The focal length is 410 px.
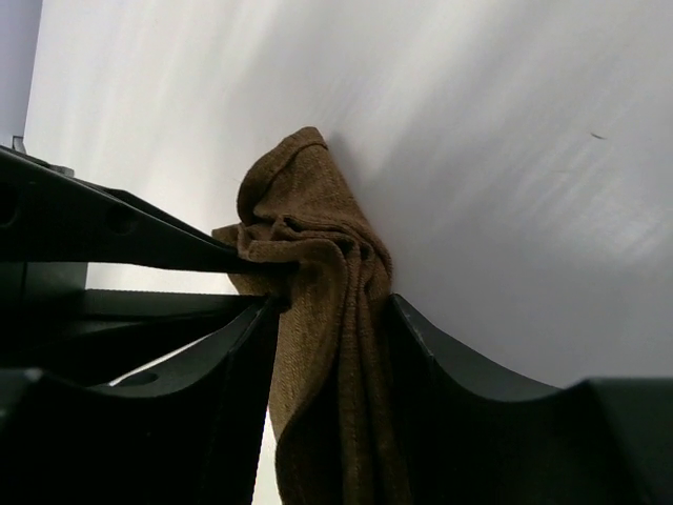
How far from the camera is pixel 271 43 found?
7.45 inches

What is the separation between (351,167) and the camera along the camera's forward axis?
0.533ft

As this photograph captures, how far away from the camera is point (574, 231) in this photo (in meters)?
0.112

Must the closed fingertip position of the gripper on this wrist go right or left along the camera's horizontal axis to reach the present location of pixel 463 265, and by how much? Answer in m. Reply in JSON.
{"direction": "right", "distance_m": 0.044}

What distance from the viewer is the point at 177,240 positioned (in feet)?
0.421

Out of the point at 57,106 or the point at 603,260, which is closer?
the point at 603,260

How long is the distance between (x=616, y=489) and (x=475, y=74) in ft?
0.403

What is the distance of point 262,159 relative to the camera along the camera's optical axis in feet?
0.550

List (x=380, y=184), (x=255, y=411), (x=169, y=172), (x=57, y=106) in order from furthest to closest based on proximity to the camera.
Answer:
(x=57, y=106), (x=169, y=172), (x=380, y=184), (x=255, y=411)

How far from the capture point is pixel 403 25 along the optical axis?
0.472 ft

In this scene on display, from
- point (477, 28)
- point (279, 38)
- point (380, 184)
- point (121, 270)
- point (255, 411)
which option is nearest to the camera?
point (255, 411)

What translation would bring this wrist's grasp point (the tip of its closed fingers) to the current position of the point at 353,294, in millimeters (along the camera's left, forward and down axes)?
(-8, -12, -4)

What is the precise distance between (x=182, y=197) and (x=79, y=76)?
8.26 inches

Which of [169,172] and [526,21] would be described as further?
[169,172]

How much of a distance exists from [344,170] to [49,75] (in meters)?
0.414

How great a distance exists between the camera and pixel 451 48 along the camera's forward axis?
0.435 feet

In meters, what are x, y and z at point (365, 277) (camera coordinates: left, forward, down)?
(-0.009, 0.141, 0.009)

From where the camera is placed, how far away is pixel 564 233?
114mm

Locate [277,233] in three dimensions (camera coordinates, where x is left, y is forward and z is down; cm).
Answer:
(2.2, 14.7, -0.7)

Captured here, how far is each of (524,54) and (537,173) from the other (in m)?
0.035

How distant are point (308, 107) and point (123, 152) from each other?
19.7 centimetres

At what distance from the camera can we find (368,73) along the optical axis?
154mm

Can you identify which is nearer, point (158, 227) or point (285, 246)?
point (158, 227)

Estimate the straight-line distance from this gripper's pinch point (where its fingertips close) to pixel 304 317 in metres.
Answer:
0.012

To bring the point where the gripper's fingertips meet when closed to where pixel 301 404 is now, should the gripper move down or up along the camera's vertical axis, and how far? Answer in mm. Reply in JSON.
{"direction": "down", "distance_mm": 31}

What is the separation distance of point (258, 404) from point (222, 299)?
0.178ft

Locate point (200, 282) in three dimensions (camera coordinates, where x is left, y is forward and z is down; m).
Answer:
(0.081, 0.242, 0.018)
